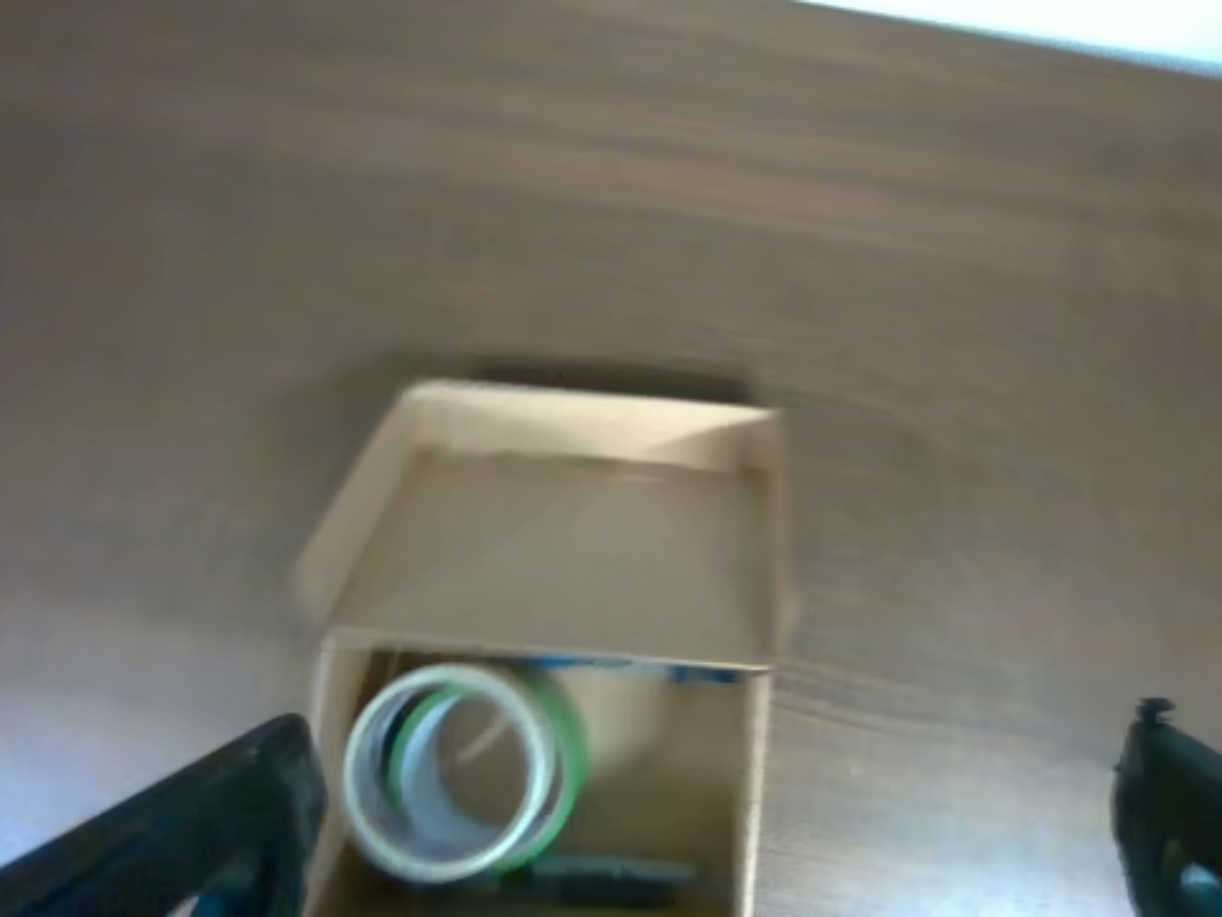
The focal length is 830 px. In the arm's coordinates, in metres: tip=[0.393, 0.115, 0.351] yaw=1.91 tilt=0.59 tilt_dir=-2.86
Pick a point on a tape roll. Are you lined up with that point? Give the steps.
Tape roll: pixel (441, 844)
Going straight down, the gripper lands at: (700, 634)
Error right in the image ≈ -0.120 m
Error up in the image ≈ -0.100 m
Image right, in the arm's axes = (cos(yaw), sin(yaw)) = (cos(1.91), sin(1.91)) = (-0.333, 0.943)
Image up, in the arm's axes = (-sin(yaw), cos(yaw)) = (-0.943, -0.333)
Move = error right * image right + error up * image up = -0.120 * (-0.333, 0.943) + (-0.100) * (-0.943, -0.333) = (0.134, -0.080) m
New position = tip + move = (0.393, 0.115) + (0.134, -0.080) = (0.527, 0.035) m
Length of the move = sqrt(0.134^2 + (-0.080)^2) = 0.156 m
Lined up (within 0.02 m)? 0.156 >= 0.02, so no
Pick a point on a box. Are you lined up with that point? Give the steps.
Box: pixel (556, 520)
Going straight down, the gripper lands at: (700, 634)
Error right in the image ≈ -0.071 m
Error up in the image ≈ 0.052 m
Image right, in the arm's axes = (cos(yaw), sin(yaw)) = (cos(1.91), sin(1.91)) = (-0.333, 0.943)
Image up, in the arm's axes = (-sin(yaw), cos(yaw)) = (-0.943, -0.333)
Move = error right * image right + error up * image up = -0.071 * (-0.333, 0.943) + 0.052 * (-0.943, -0.333) = (-0.025, -0.084) m
New position = tip + move = (0.393, 0.115) + (-0.025, -0.084) = (0.368, 0.031) m
Length of the move = sqrt((-0.025)^2 + (-0.084)^2) = 0.088 m
Lined up (within 0.02 m)? 0.088 >= 0.02, so no
